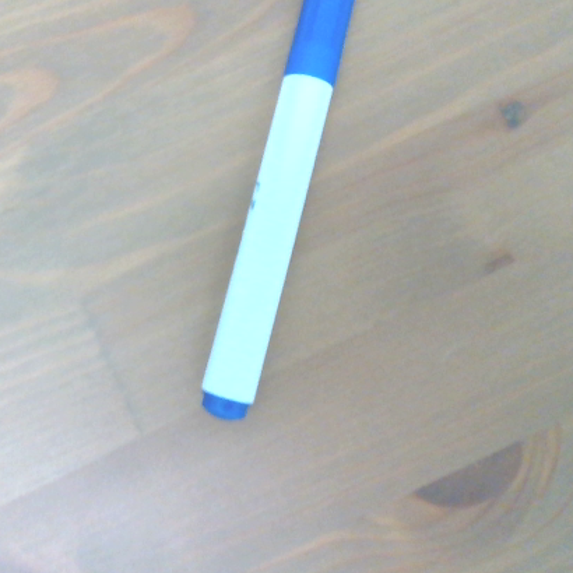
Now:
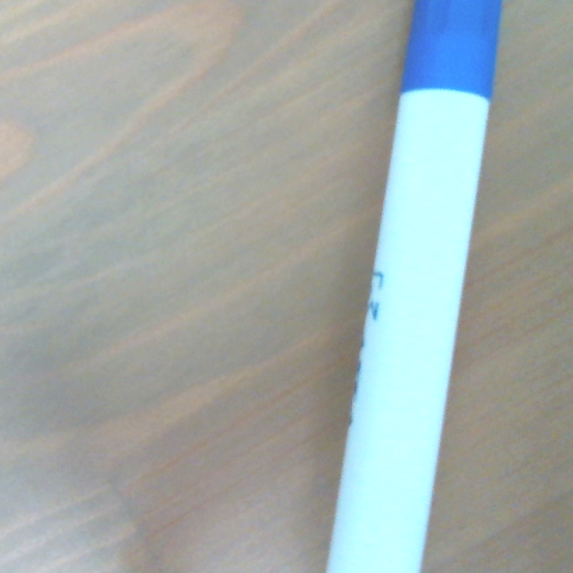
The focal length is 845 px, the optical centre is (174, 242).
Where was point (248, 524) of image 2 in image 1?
[164, 334]
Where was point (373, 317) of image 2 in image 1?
[251, 210]
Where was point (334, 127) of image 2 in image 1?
[245, 97]
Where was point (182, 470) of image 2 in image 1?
[128, 298]
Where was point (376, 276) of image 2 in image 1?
[256, 185]
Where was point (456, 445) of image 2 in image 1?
[296, 298]
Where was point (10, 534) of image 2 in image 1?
[17, 327]
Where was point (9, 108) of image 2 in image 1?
[43, 62]
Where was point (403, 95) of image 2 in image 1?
[284, 77]
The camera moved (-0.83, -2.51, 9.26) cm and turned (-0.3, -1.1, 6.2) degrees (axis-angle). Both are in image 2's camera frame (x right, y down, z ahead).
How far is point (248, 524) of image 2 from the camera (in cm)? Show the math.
Match in image 1: (164, 334)
Lens distortion: small
Without the rotation = (164, 334) rotated by (0.3, 1.1, -6.2) degrees = (190, 329)
Parallax in y = 329 - 524 = -195 px
Pixels from centre = 329 - 242 = 87 px
Depth = (focal length * move down - pixels from centre * move ahead) / parallax = (845 * (-2.51) - 87 * 9.26) / (-195) = (-2120.95 - 805.62) / (-195) = -2926.57 / (-195) = 15.0 cm
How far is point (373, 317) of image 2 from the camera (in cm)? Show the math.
Match in image 1: (251, 210)
Lens distortion: small
Without the rotation = (251, 210) rotated by (0.3, 1.1, -6.2) degrees = (263, 196)
Parallax in y = 196 - 317 = -121 px
Pixels from centre = 196 - 242 = -46 px
Depth = (focal length * move down - pixels from centre * move ahead) / parallax = (845 * (-2.51) - (-46) * 9.26) / (-121) = (-2120.95 - (-425.96)) / (-121) = -1694.99 / (-121) = 14.0 cm
